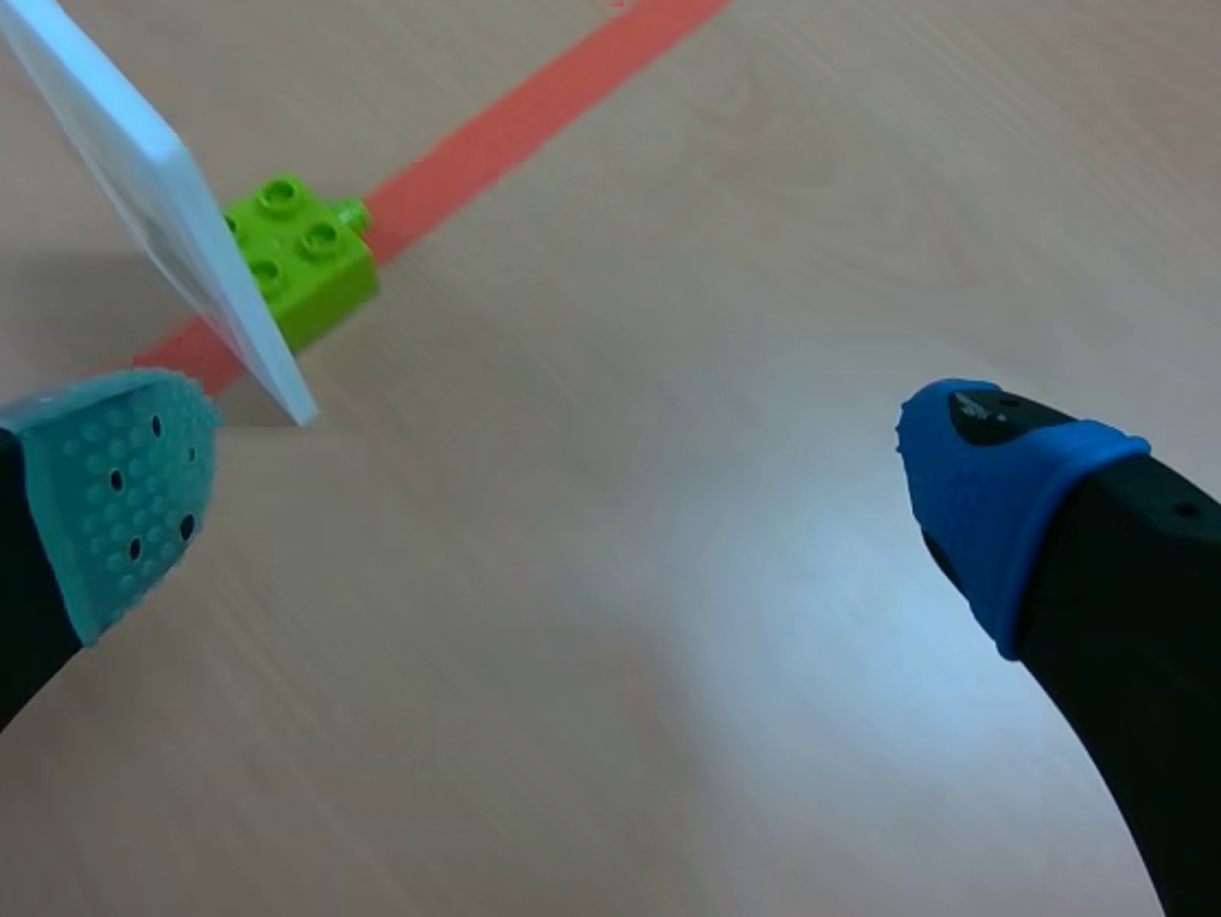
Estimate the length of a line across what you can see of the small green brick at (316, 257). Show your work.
Physical size ≈ 3.8 cm
Edges: (276, 177), (345, 314)
Size in the image = √((345 - 276)² + (314 - 177)²) = 153 px
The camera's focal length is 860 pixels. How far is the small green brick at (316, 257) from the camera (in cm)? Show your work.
Distance = focal length · physical size / size in the image = 860 · 3.8 / 153 = 21.4 cm
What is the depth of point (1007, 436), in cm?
9.3
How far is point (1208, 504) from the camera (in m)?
0.077
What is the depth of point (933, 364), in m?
0.228
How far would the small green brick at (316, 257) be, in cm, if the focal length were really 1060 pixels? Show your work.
Distance = focal length · physical size / size in the image = 1060 · 3.8 / 153 = 26.3 cm
